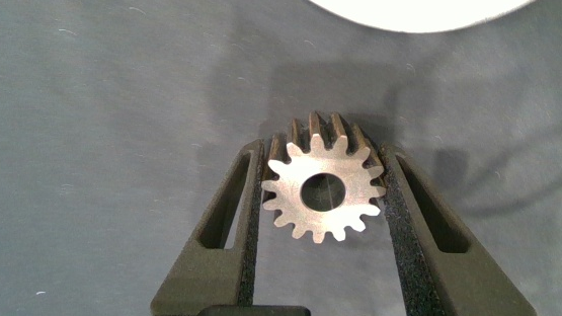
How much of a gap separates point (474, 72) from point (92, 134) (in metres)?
0.146

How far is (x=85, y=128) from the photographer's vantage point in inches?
5.14

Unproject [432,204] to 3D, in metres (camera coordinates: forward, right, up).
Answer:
(0.092, 0.043, -0.013)

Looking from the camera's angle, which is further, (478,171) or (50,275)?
(50,275)

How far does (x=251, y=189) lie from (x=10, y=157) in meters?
0.110

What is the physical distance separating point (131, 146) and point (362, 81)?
9.3 centimetres

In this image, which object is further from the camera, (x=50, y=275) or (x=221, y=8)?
(x=50, y=275)

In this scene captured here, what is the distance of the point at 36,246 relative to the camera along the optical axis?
0.517ft

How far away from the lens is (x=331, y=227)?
12.2 centimetres

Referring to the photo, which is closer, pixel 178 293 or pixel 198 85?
pixel 178 293

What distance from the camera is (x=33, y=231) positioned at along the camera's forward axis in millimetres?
154

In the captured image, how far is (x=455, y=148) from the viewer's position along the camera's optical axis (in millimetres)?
127

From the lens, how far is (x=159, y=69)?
120mm

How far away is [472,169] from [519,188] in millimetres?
24

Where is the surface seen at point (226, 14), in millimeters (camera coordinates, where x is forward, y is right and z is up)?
(111, -18, 48)

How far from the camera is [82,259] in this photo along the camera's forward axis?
0.524ft

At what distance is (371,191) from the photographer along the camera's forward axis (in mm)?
115
